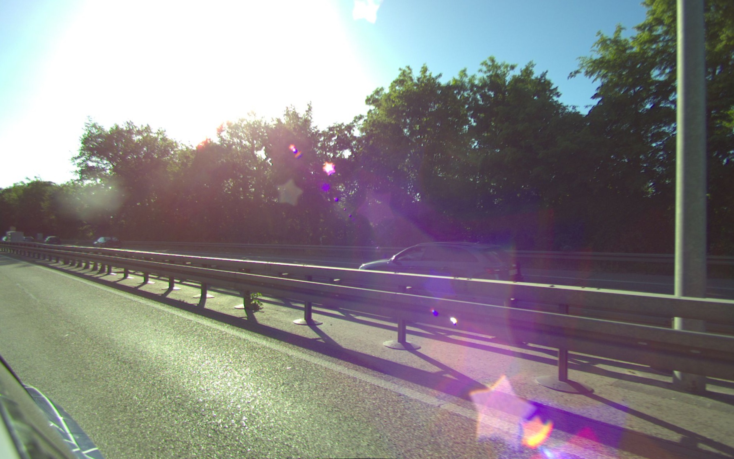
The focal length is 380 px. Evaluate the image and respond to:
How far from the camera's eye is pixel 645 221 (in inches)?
659

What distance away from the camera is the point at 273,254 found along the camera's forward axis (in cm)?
3060

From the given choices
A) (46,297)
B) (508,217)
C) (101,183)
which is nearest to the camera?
(46,297)

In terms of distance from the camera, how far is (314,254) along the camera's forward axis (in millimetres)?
27862

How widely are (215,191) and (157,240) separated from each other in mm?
19520

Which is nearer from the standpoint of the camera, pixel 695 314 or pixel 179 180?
pixel 695 314

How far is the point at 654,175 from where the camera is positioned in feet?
55.7

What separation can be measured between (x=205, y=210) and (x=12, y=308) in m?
33.4

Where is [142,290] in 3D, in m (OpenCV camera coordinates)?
(-6.00, 1.66, 10.45)

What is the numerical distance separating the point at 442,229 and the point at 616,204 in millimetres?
9508

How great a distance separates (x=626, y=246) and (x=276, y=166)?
81.2 ft

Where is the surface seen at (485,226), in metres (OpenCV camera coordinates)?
(7.07, -0.11, 21.70)

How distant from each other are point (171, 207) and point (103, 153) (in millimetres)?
20125

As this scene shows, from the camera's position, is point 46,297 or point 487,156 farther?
point 487,156

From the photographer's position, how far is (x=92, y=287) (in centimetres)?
1118

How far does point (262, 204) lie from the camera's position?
35373 mm

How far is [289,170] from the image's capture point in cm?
3111

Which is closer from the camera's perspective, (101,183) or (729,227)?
(729,227)

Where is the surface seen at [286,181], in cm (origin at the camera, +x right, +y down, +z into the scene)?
(-595, -362, 3056)

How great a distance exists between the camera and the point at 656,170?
16.5 m

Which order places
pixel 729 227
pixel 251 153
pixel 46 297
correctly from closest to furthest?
pixel 46 297 → pixel 729 227 → pixel 251 153

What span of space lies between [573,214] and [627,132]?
400 centimetres

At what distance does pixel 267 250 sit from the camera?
31.4m
